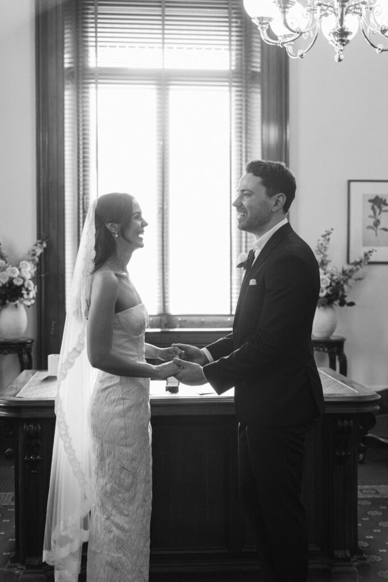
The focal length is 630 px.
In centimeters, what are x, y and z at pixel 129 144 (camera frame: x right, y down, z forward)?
(-59, -134, 578)

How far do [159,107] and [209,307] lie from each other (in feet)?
6.20

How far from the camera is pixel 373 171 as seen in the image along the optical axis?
5.75 meters

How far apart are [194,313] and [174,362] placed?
3194 mm

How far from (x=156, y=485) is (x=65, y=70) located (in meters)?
4.03

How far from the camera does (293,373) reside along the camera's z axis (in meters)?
2.32

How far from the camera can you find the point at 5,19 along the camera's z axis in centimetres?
555

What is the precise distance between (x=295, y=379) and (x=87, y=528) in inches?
45.8

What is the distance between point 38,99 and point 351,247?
3.09 meters

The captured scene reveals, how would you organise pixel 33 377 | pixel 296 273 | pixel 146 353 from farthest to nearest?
pixel 33 377 → pixel 146 353 → pixel 296 273

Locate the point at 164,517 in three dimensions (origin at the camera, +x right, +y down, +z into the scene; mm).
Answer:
(-142, 1085, 3033)

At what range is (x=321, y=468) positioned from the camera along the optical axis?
309 centimetres

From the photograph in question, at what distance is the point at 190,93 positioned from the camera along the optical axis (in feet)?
19.1

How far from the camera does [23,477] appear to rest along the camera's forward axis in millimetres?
2984

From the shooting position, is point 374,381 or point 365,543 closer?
point 365,543

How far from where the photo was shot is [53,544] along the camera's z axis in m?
2.62

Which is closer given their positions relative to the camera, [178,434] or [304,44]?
[178,434]

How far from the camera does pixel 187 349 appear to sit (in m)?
2.97

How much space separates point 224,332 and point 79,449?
3.00 metres

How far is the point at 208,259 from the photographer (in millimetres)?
5832

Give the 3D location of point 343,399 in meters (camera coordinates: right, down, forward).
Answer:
(0.71, 0.51, 3.01)

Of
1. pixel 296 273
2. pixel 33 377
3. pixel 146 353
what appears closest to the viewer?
pixel 296 273
